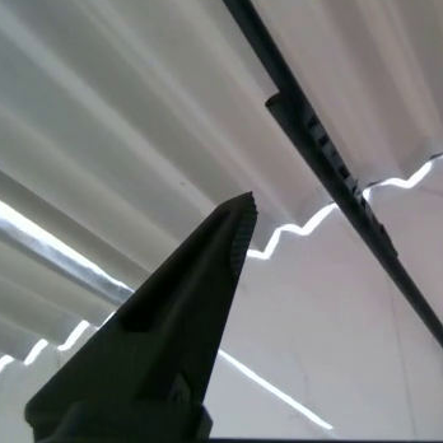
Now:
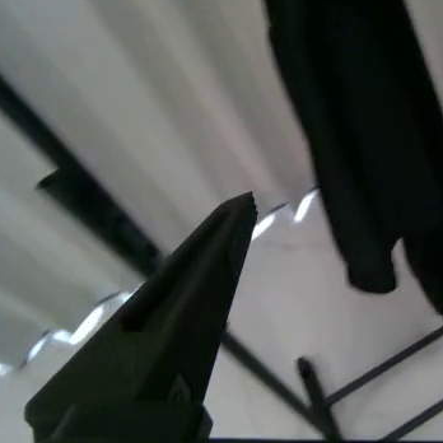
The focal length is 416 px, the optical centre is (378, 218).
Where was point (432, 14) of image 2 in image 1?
out of view
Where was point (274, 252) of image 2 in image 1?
[432, 198]
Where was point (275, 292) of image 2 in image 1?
[429, 236]
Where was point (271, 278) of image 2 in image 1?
[426, 222]
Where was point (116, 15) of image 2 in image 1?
out of view
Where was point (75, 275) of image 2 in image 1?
[263, 198]
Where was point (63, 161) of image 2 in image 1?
[284, 80]
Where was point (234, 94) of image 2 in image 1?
[411, 35]
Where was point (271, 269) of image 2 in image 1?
[427, 214]
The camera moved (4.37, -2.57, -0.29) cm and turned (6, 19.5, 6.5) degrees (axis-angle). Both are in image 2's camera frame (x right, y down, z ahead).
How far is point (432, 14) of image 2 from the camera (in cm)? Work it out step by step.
Same point in image 1: out of view, so can't triangulate
Depth by eye ≈ 121.2 cm
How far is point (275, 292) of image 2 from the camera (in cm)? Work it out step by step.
Same point in image 1: (429, 236)
Lens distortion: small
Without the rotation = (429, 236) rotated by (-6, -19.5, -6.5) degrees = (290, 283)
Parallax in x = 290 - 275 = 15 px
Pixels from centre = 290 - 378 = -88 px
Depth = (focal length · move right - pixels from centre · move ahead) / parallax = (416 · 4.37 - (-88) · (-0.29)) / 15 = (1817.92 - 25.52) / 15 = 1792.4 / 15 = 119.5 cm
